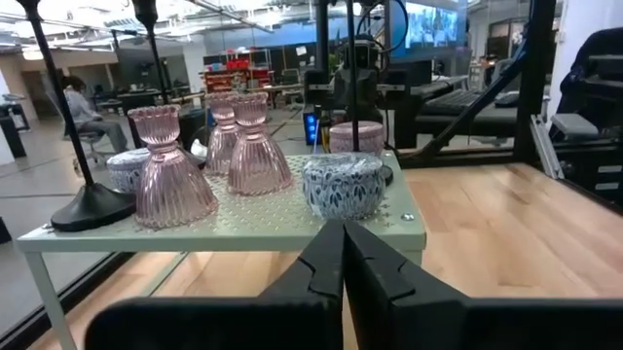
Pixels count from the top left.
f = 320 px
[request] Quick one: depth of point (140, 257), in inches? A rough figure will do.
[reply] 16 in.
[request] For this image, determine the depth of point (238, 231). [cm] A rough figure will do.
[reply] 19 cm.
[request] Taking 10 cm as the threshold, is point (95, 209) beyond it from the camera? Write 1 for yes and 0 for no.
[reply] 1
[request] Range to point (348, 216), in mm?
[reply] 186 mm.
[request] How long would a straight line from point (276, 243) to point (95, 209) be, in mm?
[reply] 148 mm.
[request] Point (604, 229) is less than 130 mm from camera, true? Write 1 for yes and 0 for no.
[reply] 0
